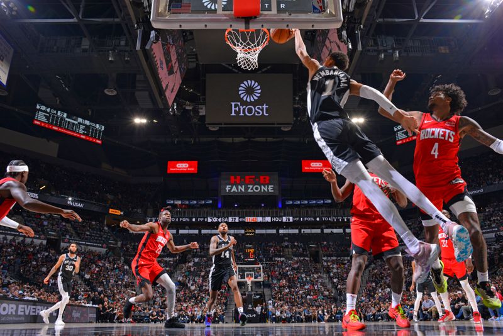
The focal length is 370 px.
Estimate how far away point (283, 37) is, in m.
5.24
